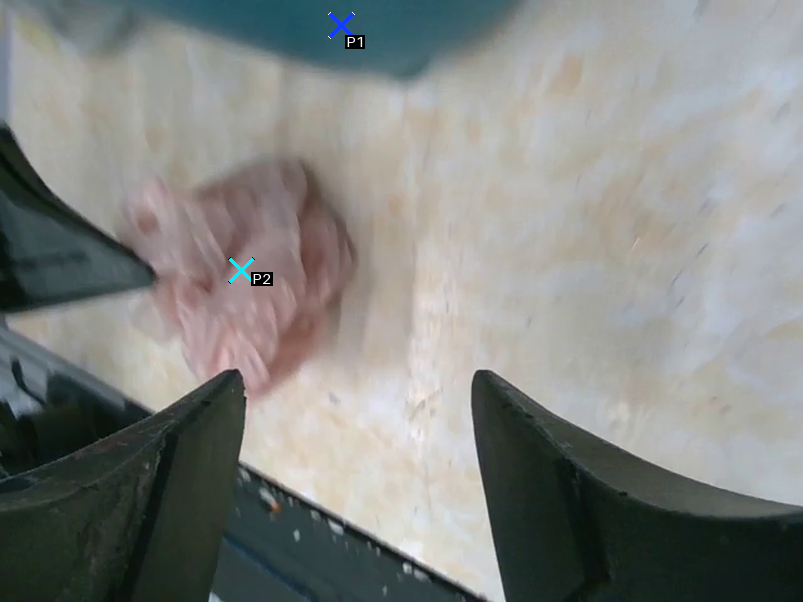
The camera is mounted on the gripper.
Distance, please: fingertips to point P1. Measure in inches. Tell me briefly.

6 inches, roughly.

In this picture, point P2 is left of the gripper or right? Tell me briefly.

Hmm, left.

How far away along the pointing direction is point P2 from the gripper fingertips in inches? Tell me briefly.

5 inches more.

